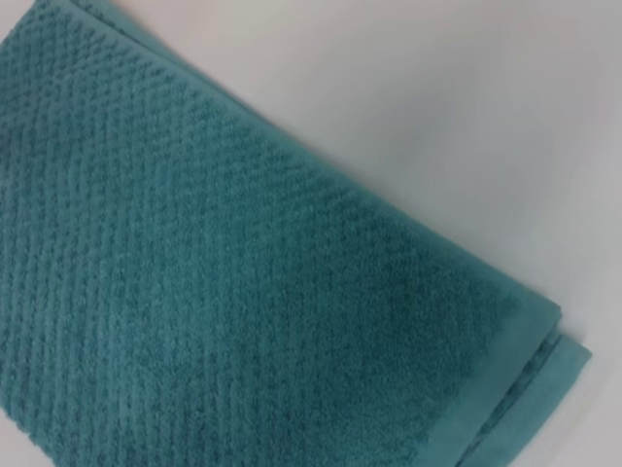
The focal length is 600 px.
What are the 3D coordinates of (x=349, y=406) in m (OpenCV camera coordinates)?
(0.023, 0.078, 0.263)

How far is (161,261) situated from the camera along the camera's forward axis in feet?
0.926

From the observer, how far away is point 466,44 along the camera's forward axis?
277 millimetres

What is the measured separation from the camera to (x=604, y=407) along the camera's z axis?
0.865 feet

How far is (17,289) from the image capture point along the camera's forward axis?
0.290m

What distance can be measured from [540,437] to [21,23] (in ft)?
1.022

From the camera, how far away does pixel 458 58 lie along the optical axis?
0.277m

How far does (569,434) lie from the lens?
0.263 metres

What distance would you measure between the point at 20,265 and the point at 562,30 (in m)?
0.273

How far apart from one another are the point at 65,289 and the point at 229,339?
0.082 meters

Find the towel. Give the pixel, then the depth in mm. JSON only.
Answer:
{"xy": [223, 282], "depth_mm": 277}

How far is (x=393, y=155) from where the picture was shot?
27.6 cm

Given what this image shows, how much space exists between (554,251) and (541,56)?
0.088 meters

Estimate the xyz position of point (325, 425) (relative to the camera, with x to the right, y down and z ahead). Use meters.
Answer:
(0.013, 0.086, 0.263)

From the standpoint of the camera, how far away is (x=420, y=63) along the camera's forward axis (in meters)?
0.278
